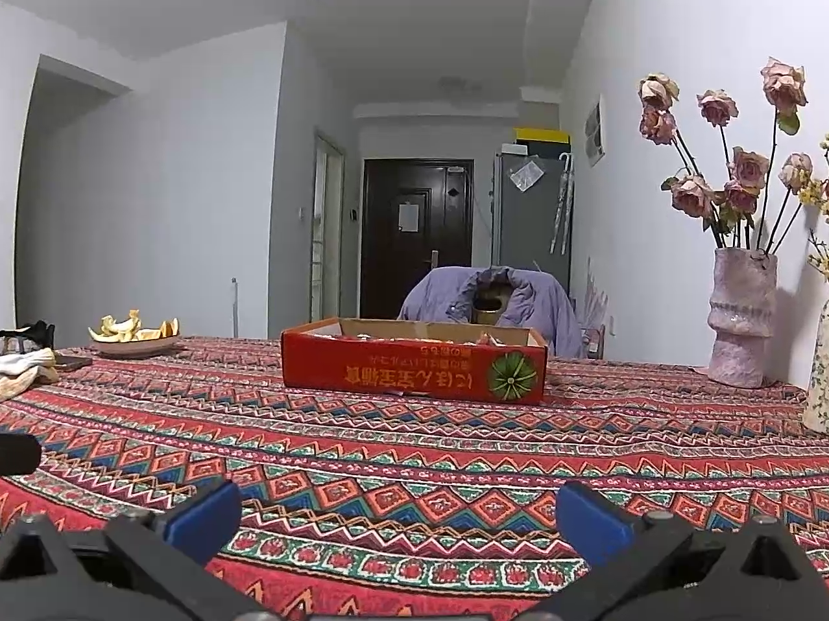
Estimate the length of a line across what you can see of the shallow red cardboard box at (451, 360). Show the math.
Actual size ≈ 32.5 cm
Edge pixels: (281, 348), (545, 367)
Apparent size = √((545 - 281)² + (367 - 348)²) = 265 px
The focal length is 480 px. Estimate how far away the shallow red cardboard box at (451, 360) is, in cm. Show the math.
Depth = focal length · actual size / apparent size = 480 · 32.5 / 265 = 58.9 cm
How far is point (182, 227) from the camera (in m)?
3.087
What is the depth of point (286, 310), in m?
3.444
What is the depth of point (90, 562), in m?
0.072
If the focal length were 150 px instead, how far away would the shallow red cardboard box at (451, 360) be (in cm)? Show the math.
Depth = focal length · actual size / apparent size = 150 · 32.5 / 265 = 18.4 cm
